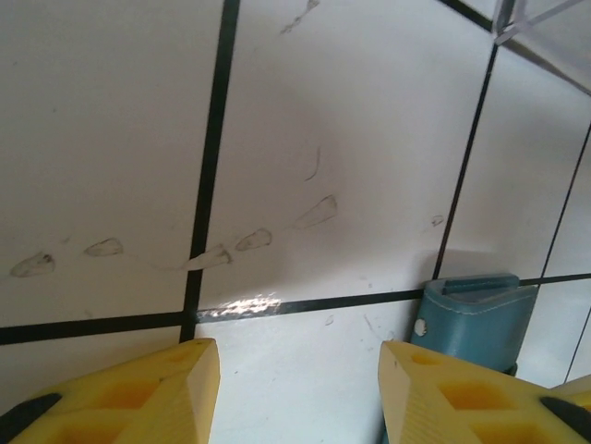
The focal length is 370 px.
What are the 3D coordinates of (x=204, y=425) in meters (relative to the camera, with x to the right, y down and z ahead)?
(-0.020, 0.046, 0.082)

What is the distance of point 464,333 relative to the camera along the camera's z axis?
0.13 meters

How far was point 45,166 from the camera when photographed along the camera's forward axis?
2.71 inches

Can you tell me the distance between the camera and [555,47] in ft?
0.49

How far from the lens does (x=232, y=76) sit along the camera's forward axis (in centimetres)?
8.3

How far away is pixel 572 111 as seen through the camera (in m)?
0.17

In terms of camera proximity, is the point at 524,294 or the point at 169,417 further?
the point at 524,294

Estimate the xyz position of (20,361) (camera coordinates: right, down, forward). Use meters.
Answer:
(-0.057, 0.028, 0.075)

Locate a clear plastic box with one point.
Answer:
(545,23)

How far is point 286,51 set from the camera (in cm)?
8.9

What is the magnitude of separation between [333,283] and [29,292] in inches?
3.16

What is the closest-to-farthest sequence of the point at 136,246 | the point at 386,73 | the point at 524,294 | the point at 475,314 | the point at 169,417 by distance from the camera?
the point at 169,417
the point at 136,246
the point at 386,73
the point at 475,314
the point at 524,294

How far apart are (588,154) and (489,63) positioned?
111 millimetres

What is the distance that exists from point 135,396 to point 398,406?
54 mm

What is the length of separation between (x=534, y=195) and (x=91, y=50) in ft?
0.62

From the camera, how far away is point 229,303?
3.89 inches

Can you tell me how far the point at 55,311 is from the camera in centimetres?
7.6

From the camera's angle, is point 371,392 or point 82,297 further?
point 371,392
